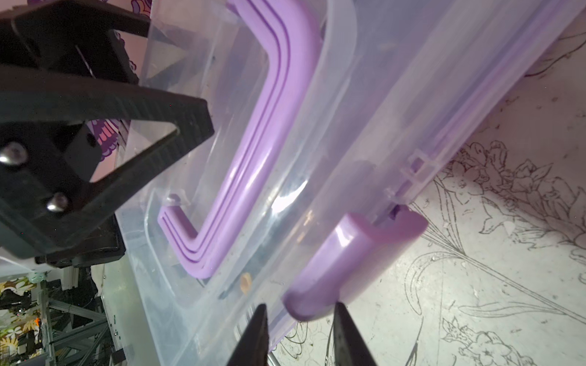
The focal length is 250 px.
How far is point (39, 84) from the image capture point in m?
0.077

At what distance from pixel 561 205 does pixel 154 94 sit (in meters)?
0.194

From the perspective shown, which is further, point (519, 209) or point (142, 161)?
point (519, 209)

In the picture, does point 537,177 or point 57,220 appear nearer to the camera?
point 57,220

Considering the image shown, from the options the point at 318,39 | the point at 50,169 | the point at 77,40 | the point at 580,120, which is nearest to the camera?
the point at 318,39

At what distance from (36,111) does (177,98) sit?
0.041 m

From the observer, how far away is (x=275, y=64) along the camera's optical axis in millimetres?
73

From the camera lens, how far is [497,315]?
5.61 inches

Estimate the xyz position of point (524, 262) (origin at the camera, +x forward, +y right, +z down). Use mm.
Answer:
(133, 126, 40)

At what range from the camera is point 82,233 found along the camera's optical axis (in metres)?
0.105

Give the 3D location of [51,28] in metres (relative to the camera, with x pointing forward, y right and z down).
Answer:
(0.130, -0.126, -0.075)

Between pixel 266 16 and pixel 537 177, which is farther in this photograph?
pixel 537 177

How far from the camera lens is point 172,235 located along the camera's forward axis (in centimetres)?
13.9

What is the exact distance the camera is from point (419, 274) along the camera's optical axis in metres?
0.170

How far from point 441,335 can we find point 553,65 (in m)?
0.158

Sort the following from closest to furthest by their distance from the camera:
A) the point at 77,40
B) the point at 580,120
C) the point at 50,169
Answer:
the point at 50,169
the point at 580,120
the point at 77,40

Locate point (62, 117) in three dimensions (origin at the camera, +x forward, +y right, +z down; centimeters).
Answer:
(8.2, -7.5, -2.0)

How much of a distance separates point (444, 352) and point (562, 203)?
0.356 ft

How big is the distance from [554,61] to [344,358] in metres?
0.163

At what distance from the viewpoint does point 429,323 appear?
0.550ft

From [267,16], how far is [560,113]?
15.0 centimetres

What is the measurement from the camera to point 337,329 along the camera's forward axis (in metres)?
0.083

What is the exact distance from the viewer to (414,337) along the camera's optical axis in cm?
17.5
